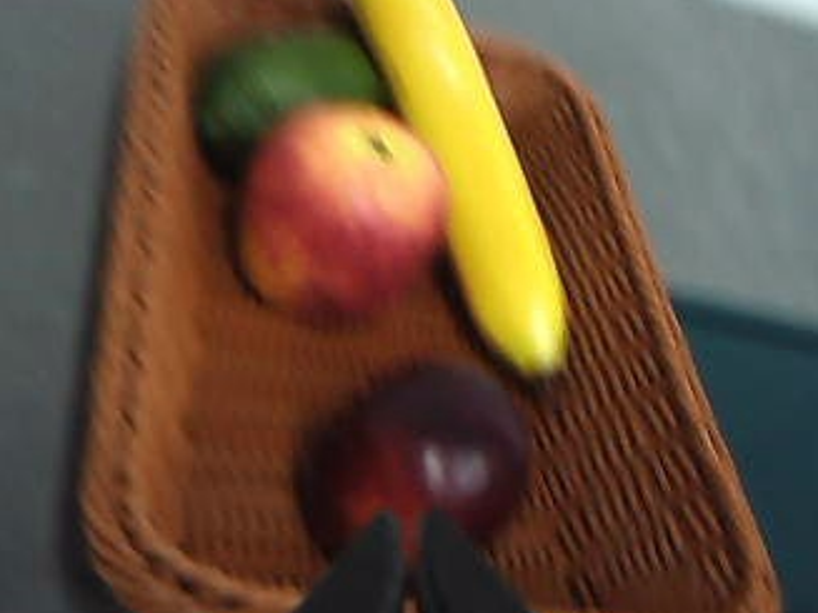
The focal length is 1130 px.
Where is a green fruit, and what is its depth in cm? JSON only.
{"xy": [286, 78], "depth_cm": 40.5}
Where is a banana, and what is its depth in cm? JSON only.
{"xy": [449, 121], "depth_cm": 42.2}
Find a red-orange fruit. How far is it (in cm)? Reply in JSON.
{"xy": [338, 206], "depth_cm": 35.7}
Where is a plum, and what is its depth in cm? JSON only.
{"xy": [424, 454], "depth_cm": 30.9}
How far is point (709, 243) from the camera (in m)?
0.560
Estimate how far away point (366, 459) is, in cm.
31.0
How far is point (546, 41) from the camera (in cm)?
64.4
